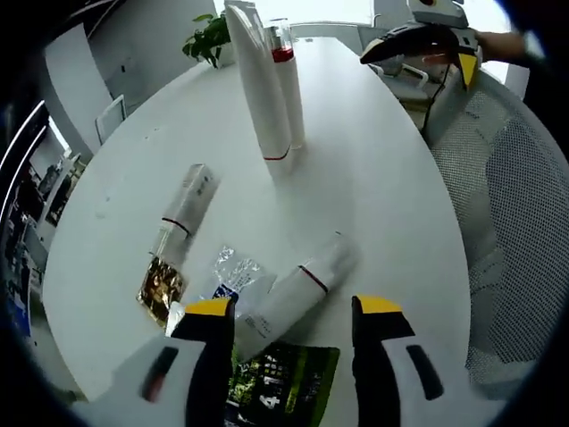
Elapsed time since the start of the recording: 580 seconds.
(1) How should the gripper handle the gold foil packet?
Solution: It should grasp the packet gently by an edge to avoid crushing or tearing it.
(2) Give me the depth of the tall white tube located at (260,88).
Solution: ~0.120 m.
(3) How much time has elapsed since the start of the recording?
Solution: A total of 580 seconds has elapsed since the start of the recording.
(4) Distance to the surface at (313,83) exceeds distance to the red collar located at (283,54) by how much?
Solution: ~0.235 m.
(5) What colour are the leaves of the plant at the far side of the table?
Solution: Green
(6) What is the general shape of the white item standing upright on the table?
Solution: It is tall, narrow and elongated, like a tube.
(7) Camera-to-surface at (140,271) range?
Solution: ~0.179 m.
